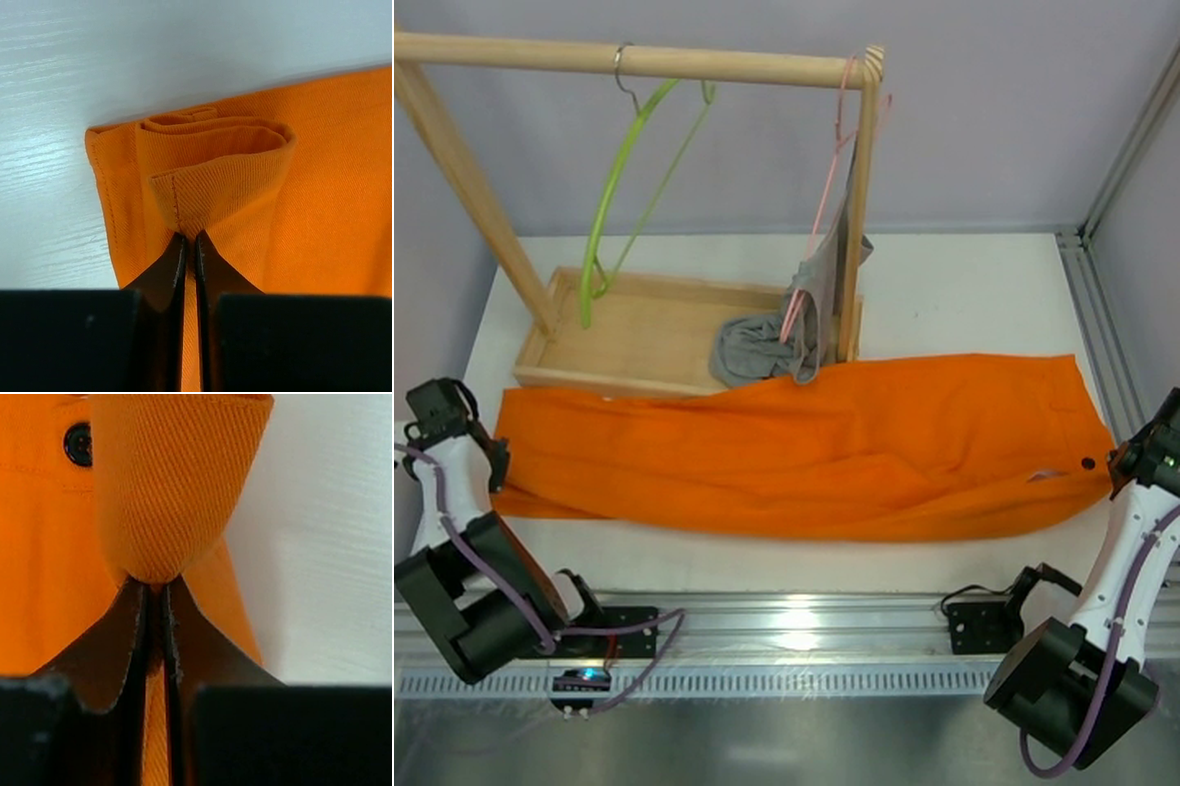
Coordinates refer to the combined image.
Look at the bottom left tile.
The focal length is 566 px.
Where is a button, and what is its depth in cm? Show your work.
Location: (77, 442)
Edge pixels: (78, 423), (78, 465)
Apparent size = 465 - 423 = 42 px
True size: about 1.9 cm
Distance from the camera = focal length * true size / apparent size = 566 * 1.9 / 42 = 25.6 cm
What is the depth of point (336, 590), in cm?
25.6
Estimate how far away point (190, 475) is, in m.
0.14
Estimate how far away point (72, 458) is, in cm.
26.7
